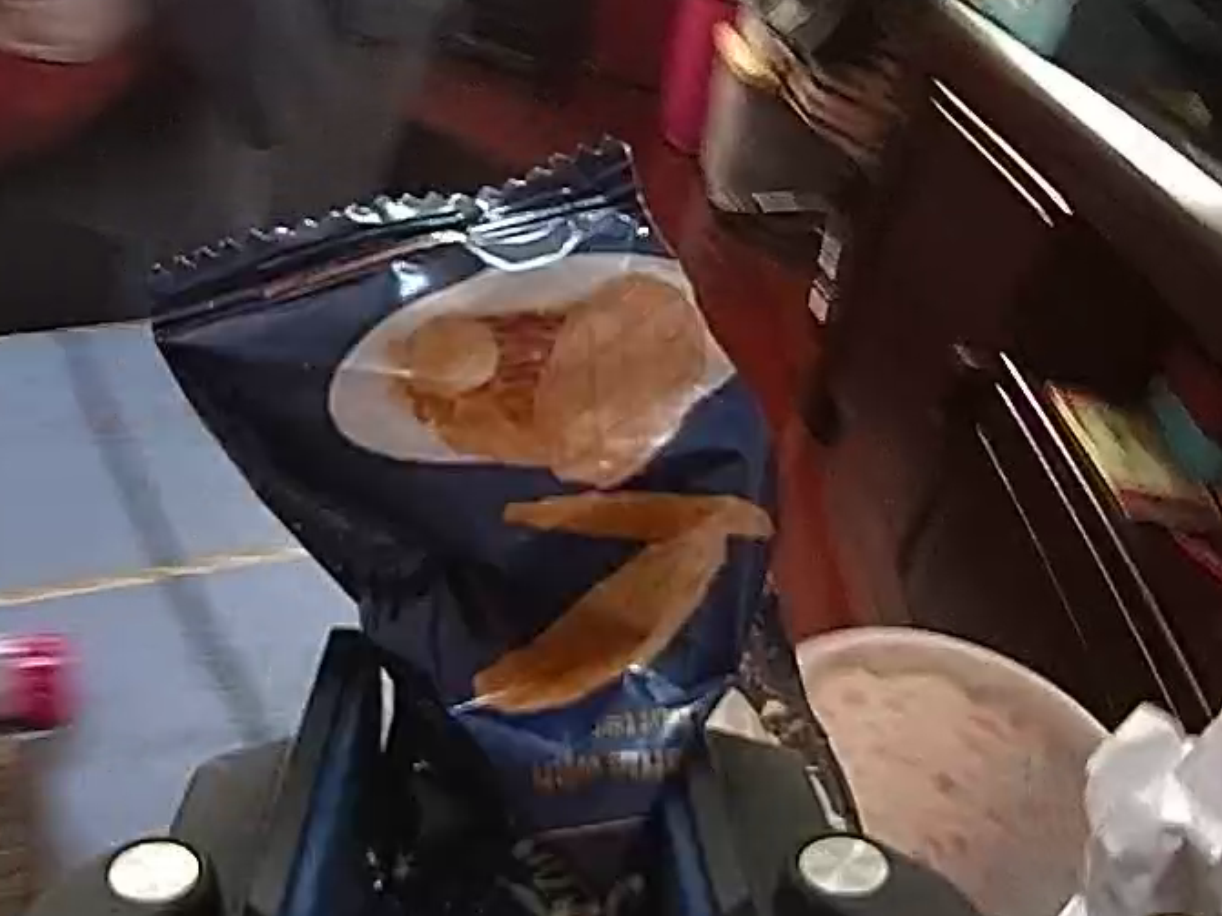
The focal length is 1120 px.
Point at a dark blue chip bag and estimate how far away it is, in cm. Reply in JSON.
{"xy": [488, 401], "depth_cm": 9.4}
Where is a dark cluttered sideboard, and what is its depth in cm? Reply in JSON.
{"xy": [1035, 244], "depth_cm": 96.0}
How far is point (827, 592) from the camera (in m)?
1.253
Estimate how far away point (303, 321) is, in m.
0.096
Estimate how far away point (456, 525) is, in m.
0.091
